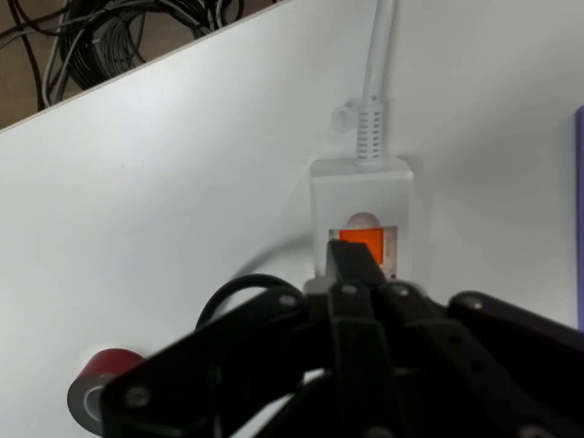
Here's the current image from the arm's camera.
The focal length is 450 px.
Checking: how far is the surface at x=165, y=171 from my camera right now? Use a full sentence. The estimated depth of the surface at x=165, y=171 from the camera is 25.0cm.
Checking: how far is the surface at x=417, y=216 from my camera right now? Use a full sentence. The estimated depth of the surface at x=417, y=216 from the camera is 25.6cm.
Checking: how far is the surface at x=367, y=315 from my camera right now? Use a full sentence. The estimated depth of the surface at x=367, y=315 from the camera is 11.1cm.
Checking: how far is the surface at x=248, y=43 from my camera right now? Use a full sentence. The estimated depth of the surface at x=248, y=43 from the camera is 22.9cm.
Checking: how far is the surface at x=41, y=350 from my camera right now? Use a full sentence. The estimated depth of the surface at x=41, y=350 from the camera is 28.8cm.
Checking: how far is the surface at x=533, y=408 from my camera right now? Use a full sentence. The estimated depth of the surface at x=533, y=408 from the camera is 7.8cm.
